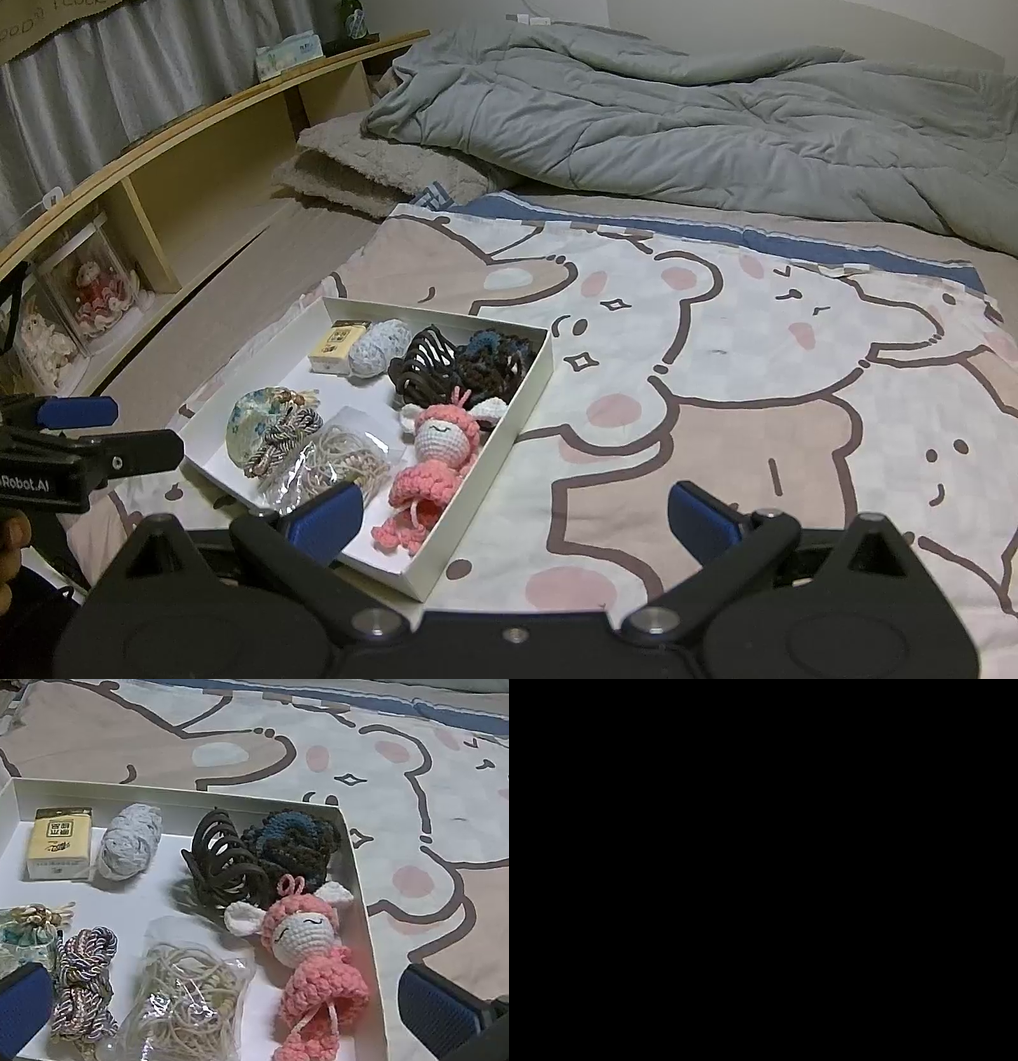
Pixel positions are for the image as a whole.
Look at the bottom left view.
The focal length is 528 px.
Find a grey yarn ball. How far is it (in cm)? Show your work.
Location: (130, 841)
Edges: (103, 835), (156, 851)
Size in the image = √((156 − 103)² + (851 − 835)²) = 55 px
Actual size ≈ 4.7 cm
Distance from the camera = focal length × actual size / size in the image = 528 × 4.7 / 55 = 45.1 cm
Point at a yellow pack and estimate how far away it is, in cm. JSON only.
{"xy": [59, 843], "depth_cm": 43.6}
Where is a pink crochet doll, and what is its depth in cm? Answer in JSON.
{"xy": [311, 966], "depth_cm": 34.5}
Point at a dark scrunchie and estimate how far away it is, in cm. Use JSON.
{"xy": [297, 839], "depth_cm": 43.2}
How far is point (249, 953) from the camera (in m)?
0.40
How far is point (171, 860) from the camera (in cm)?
46.7
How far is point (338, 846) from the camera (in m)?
0.46
